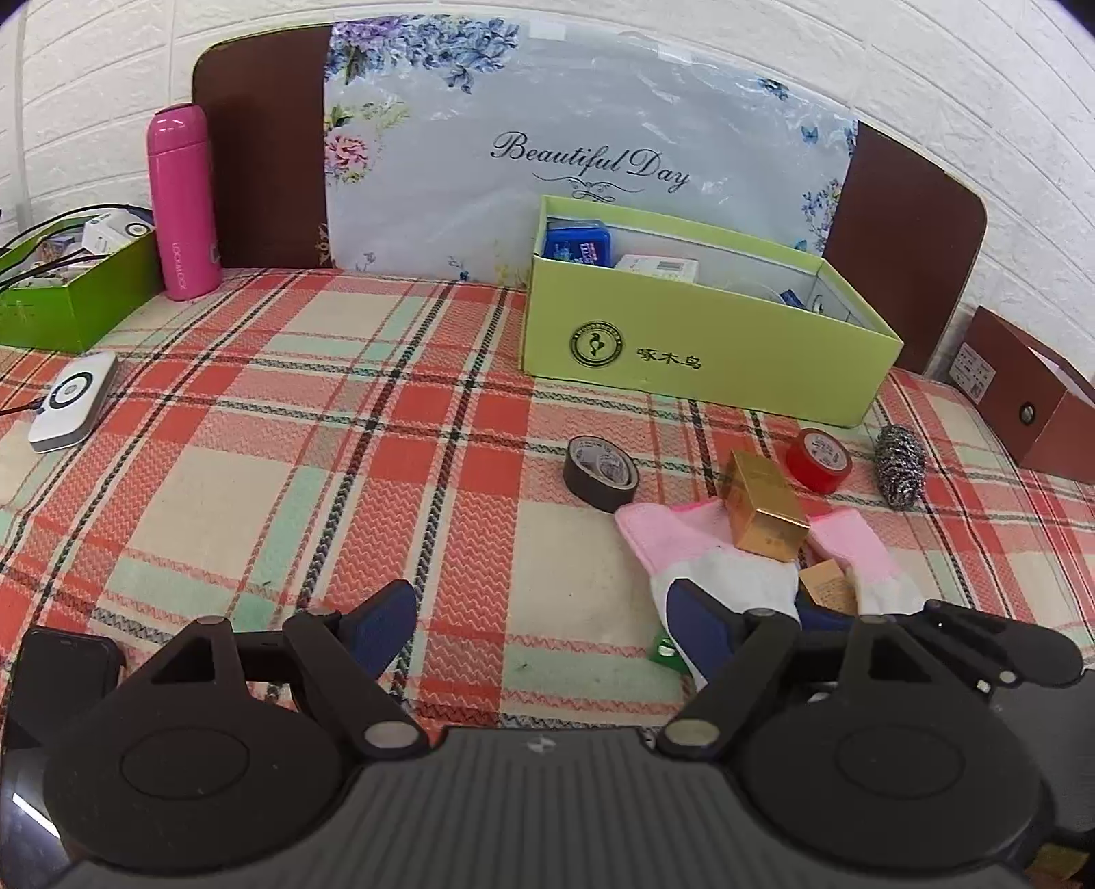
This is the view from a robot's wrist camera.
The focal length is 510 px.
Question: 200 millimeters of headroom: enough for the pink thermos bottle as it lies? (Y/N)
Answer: Y

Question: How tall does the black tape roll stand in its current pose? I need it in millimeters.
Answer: 18 millimeters

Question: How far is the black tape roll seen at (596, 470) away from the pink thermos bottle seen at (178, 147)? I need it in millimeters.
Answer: 457 millimeters

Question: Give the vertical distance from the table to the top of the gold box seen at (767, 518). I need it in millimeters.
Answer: 46 millimeters

